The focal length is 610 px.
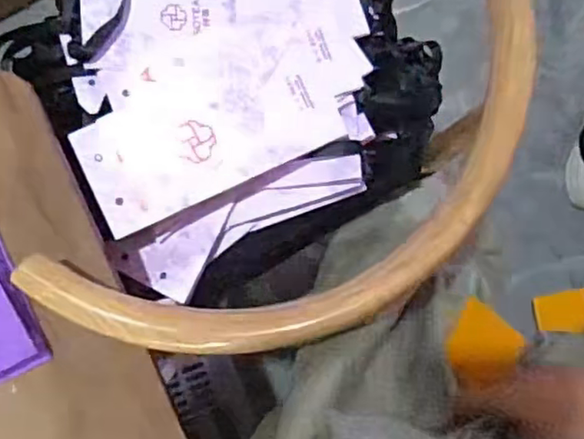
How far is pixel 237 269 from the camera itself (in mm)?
781

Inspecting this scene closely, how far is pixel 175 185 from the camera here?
0.630 meters

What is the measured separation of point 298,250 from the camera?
800 millimetres

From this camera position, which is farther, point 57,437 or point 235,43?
point 235,43

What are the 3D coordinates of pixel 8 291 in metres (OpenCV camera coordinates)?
(-0.249, 0.063, 0.535)

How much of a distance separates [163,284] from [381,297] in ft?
0.920

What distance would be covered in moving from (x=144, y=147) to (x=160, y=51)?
0.123m

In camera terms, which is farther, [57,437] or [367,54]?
[367,54]

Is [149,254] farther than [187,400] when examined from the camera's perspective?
Yes

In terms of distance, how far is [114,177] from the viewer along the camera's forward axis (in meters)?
0.624

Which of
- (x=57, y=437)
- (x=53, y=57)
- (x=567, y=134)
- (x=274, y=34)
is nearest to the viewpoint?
(x=57, y=437)

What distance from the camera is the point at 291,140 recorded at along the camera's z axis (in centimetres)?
63.8

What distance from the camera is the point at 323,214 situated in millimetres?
802

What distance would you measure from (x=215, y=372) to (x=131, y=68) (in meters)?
0.343

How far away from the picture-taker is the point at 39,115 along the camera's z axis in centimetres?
57.7

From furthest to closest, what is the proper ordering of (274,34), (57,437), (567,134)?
(567,134)
(274,34)
(57,437)

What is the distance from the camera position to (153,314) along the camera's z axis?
1.694 feet

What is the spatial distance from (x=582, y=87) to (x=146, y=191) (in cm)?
92.9

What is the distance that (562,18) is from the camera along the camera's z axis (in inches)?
47.09

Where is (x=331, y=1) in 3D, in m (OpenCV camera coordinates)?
(0.045, -0.248, 0.691)

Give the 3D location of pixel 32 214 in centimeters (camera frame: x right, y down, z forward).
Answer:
(-24.0, -0.4, 56.3)

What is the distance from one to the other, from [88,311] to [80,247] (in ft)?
0.275

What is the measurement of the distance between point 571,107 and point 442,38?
0.297 meters
